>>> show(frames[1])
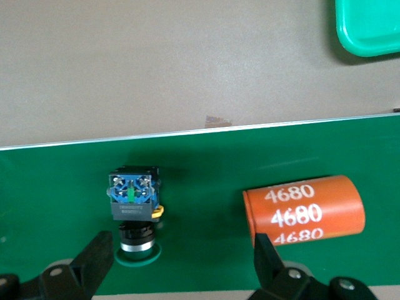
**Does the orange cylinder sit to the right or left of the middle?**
right

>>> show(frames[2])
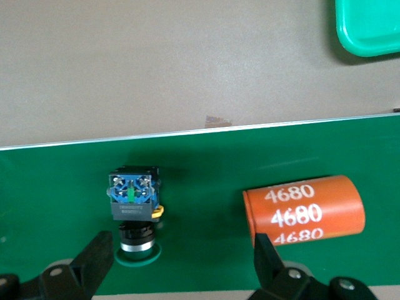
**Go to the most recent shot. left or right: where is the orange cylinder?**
right

